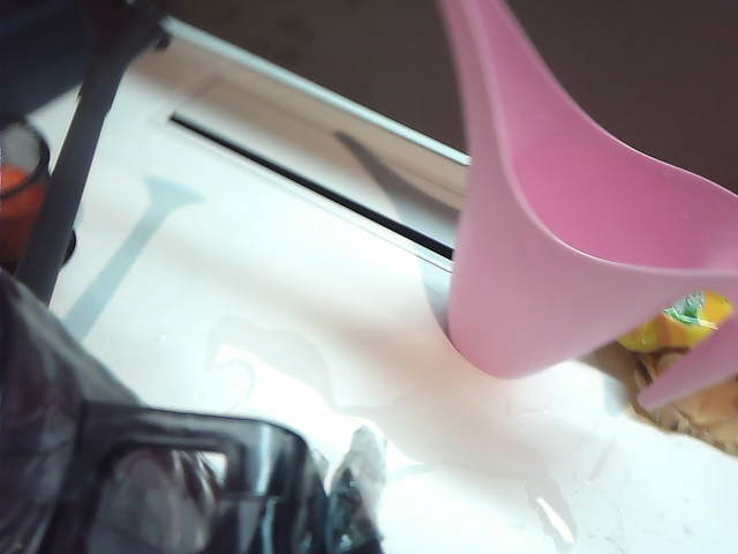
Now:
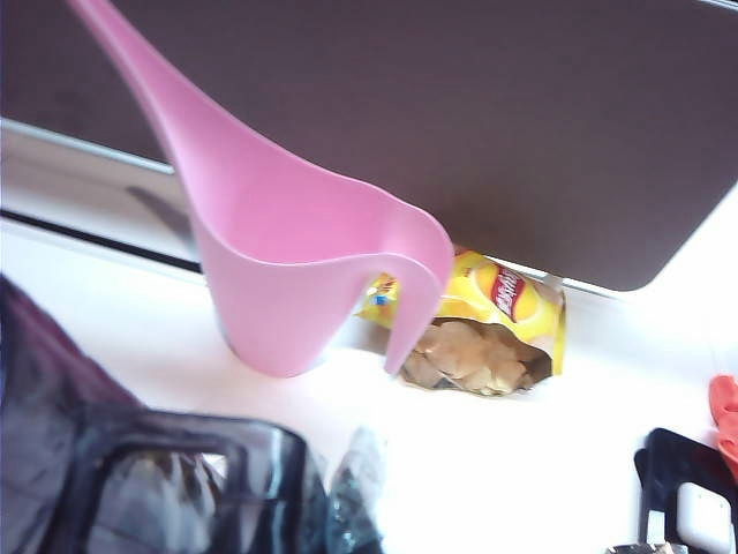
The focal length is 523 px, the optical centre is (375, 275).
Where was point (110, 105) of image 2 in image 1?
[341, 37]
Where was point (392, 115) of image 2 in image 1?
[692, 95]
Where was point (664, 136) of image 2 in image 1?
out of view
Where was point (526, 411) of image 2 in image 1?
out of view
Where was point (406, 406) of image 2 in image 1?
[638, 445]
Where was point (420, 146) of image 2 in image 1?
[711, 137]
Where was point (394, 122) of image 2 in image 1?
[690, 104]
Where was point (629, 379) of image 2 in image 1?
out of view
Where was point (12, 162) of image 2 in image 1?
[222, 83]
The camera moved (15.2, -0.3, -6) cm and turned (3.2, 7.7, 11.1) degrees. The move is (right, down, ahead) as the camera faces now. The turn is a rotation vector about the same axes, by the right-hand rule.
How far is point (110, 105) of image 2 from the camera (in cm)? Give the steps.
Same point in image 1: (341, 37)
Lens distortion: small
With the camera's turn undone = (341, 37) rotated by (-3.2, -7.7, -11.1) degrees = (229, 84)
Disparity in x = 229 - 110 = 119 px
Pixels from centre = 229 - 375 = -146 px
Depth = (focal length · move right - pixels from centre · move ahead) / disparity = (523 · 15.2 - (-146) · (-6)) / 119 = (7949.6 - 876) / 119 = 7073.6 / 119 = 59.4 cm
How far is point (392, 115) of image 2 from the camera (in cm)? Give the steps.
Same point in image 1: (692, 95)
Lens distortion: small
With the camera's turn undone = (692, 95) rotated by (-3.2, -7.7, -11.1) degrees = (565, 91)
Disparity in x = 565 - 392 = 173 px
Pixels from centre = 565 - 375 = 190 px
Depth = (focal length · move right - pixels from centre · move ahead) / disparity = (523 · 15.2 - 190 · (-6)) / 173 = (7949.6 - (-1140)) / 173 = 9089.6 / 173 = 52.5 cm
